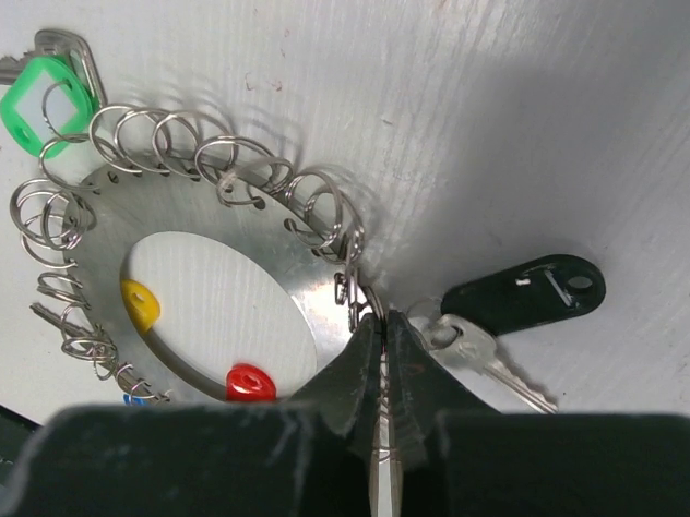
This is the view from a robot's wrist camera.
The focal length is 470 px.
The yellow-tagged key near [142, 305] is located 4.4 inches from the end effector's fingertips.
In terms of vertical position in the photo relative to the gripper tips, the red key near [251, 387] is further down.
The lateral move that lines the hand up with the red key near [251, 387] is 2.3 inches left.
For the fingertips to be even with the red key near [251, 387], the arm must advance 0.3 inches.
